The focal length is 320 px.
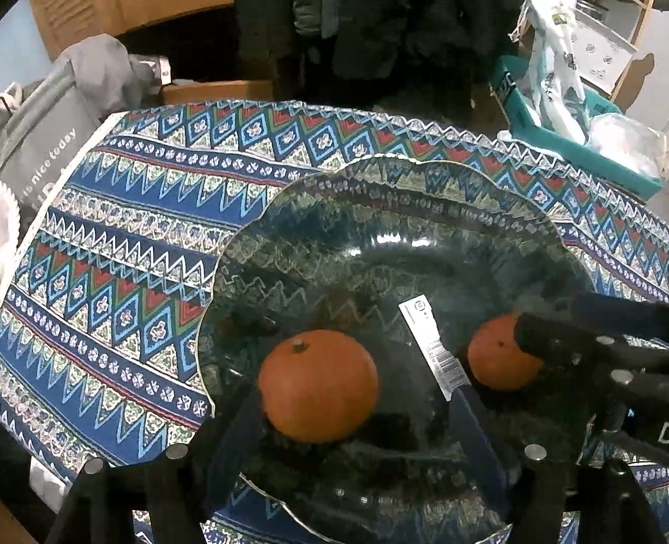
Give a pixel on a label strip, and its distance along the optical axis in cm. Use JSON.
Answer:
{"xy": [434, 349], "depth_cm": 19.8}

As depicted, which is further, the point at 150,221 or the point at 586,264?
the point at 150,221

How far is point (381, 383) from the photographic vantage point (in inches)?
7.48

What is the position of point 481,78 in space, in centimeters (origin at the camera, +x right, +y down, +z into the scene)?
(26.3, -37.1, 45.8)

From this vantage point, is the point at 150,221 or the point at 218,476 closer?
the point at 218,476

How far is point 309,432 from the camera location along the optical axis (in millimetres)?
135

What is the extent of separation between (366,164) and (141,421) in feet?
0.81

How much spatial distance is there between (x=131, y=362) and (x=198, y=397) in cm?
6.6

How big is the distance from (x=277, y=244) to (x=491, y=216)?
0.16 m

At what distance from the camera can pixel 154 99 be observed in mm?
634

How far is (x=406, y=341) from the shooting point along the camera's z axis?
20.3 cm

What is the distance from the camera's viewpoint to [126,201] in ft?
0.87

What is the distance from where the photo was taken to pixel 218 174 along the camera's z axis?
0.28 metres

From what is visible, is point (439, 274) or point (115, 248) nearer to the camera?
point (439, 274)

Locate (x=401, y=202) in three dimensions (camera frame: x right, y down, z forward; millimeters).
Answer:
(51, -55, 237)

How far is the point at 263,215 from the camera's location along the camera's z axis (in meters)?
0.21

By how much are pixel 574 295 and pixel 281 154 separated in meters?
0.27

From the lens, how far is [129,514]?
5.5 centimetres
